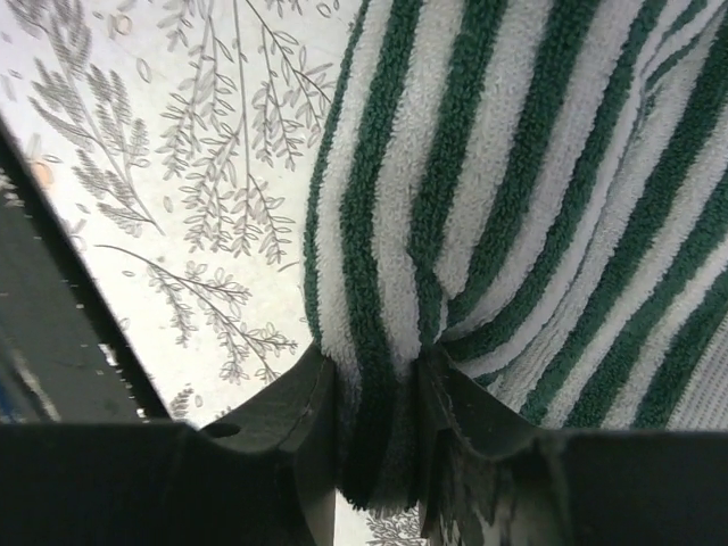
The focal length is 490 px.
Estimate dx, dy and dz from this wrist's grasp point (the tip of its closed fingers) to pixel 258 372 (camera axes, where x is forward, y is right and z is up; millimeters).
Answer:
(45, -45, -20)

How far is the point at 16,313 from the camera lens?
20.9 cm

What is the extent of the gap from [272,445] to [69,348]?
18.3 centimetres

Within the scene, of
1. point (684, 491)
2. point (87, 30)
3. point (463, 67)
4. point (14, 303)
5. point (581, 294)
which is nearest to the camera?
point (684, 491)

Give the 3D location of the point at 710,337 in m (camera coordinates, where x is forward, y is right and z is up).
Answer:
(0.145, 0.105, -0.020)

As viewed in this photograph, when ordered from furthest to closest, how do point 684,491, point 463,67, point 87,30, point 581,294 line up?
point 87,30, point 581,294, point 463,67, point 684,491

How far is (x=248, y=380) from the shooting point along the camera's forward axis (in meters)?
0.196

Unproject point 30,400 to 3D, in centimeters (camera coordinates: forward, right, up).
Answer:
(21.9, -14.7, -5.6)

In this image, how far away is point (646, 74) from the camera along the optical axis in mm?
121

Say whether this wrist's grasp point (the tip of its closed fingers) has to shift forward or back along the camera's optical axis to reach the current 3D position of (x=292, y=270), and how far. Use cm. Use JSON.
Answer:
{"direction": "forward", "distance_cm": 3.3}

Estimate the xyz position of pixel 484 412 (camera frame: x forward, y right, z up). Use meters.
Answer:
(0.081, 0.020, -0.023)

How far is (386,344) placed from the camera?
0.110m

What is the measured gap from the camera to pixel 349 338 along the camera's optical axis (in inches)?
4.32

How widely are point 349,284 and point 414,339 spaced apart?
0.063 feet

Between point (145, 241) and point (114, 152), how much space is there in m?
0.034

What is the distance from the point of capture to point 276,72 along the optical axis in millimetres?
168

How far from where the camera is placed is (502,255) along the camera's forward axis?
0.111 m

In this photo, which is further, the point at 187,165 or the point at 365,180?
the point at 187,165

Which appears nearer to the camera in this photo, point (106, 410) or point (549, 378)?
point (549, 378)

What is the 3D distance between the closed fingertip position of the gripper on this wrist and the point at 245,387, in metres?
0.075

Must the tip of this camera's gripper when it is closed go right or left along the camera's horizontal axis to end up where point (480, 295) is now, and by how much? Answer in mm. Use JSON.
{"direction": "right", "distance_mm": 23}

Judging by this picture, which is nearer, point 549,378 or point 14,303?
point 549,378

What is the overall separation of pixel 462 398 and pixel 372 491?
1.66 inches

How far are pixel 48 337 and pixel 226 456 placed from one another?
206mm

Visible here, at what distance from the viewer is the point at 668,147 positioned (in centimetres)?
13.2

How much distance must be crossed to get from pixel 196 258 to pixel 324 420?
0.376ft

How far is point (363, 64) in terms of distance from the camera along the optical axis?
0.104m
